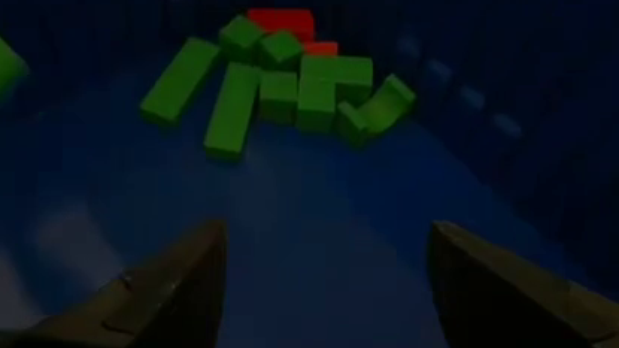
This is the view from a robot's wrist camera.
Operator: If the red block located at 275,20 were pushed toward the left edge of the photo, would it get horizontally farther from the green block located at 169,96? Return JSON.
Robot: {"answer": "no"}
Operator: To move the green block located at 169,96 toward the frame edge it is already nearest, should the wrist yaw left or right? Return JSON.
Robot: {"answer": "right"}
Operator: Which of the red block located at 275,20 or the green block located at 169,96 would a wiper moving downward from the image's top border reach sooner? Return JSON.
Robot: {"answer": "the red block"}
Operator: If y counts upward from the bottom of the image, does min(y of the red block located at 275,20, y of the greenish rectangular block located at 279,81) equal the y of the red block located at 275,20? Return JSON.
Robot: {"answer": "no"}
